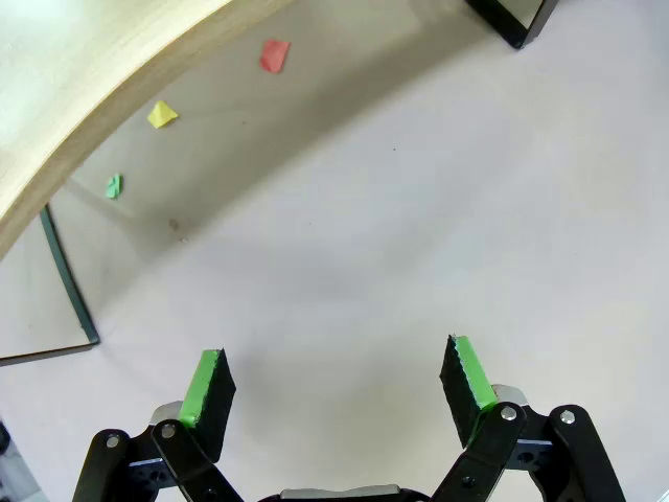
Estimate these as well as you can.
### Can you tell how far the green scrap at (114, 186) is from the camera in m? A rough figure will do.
0.26

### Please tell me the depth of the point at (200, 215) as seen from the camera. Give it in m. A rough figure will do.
0.25

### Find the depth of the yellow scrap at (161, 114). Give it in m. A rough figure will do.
0.26

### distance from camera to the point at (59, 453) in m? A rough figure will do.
0.25

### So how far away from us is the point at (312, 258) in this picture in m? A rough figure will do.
0.24

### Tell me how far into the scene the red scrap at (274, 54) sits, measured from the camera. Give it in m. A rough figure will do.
0.25

